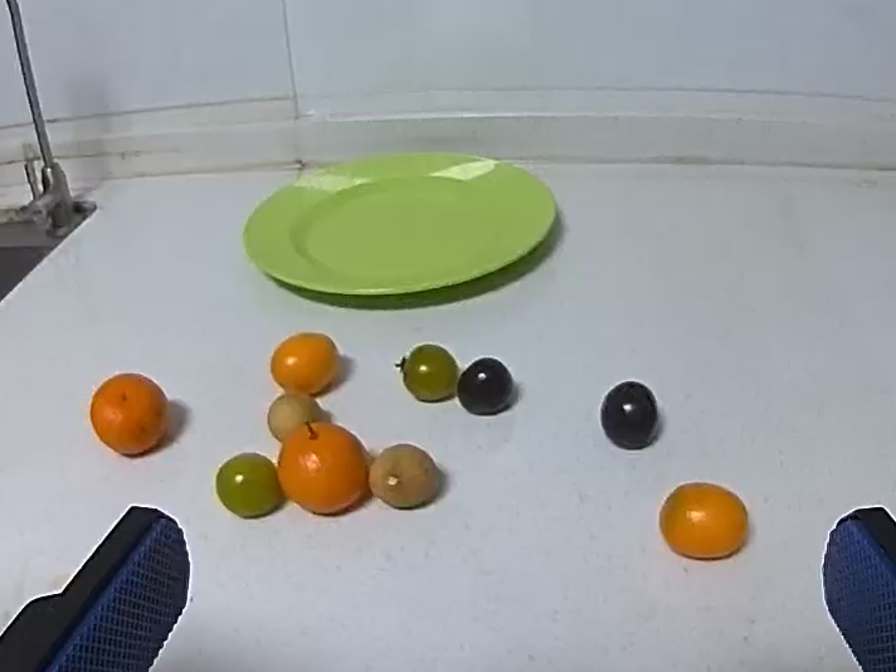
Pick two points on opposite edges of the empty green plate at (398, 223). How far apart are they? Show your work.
True size ≈ 21.6 cm
Edge pixels: (245, 249), (558, 210)
Apparent size = √((558 - 245)² + (249 - 210)²) = 315 px
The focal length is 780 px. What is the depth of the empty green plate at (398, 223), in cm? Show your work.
Depth = focal length × true size / apparent size = 780 × 21.6 / 315 = 53.5 cm
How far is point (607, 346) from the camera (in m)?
0.427
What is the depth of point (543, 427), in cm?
37.1
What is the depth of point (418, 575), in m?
0.294
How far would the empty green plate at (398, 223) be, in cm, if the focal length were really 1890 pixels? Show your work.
Depth = focal length × true size / apparent size = 1890 × 21.6 / 315 = 129.6 cm
